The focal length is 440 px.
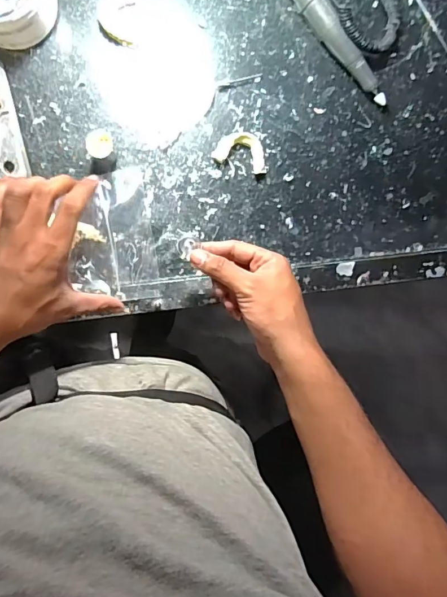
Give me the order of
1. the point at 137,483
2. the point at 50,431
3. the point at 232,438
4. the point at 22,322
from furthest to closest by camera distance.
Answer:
the point at 232,438
the point at 22,322
the point at 50,431
the point at 137,483

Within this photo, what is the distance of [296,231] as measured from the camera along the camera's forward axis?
1.626ft

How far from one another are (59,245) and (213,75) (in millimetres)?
259

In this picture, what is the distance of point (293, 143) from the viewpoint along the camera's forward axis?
485 mm

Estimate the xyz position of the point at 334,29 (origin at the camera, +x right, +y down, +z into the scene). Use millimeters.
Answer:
(118, -286, 451)

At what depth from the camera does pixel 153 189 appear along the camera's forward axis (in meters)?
0.466

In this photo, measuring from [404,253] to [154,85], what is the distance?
0.343 metres

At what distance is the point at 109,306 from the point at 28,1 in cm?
31.6

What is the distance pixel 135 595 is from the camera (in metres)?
0.194

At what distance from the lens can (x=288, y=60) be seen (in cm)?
47.3

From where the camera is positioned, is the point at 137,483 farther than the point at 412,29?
No

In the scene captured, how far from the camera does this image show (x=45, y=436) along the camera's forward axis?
0.281m

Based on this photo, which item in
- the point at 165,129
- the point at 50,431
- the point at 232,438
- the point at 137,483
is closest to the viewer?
the point at 137,483

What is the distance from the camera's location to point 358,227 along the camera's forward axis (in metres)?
0.505

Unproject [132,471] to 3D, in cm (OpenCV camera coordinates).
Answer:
(-5.3, 9.9, 25.5)

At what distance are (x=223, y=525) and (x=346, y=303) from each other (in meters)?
1.164

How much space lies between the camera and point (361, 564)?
0.353 metres

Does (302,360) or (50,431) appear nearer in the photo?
(50,431)

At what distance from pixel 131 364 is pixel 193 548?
28.8 centimetres

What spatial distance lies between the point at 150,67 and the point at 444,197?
366 mm

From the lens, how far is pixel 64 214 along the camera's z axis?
14.35 inches

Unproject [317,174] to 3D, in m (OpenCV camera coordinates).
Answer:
(0.107, -0.141, 0.492)

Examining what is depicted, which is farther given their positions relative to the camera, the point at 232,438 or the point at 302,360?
the point at 232,438
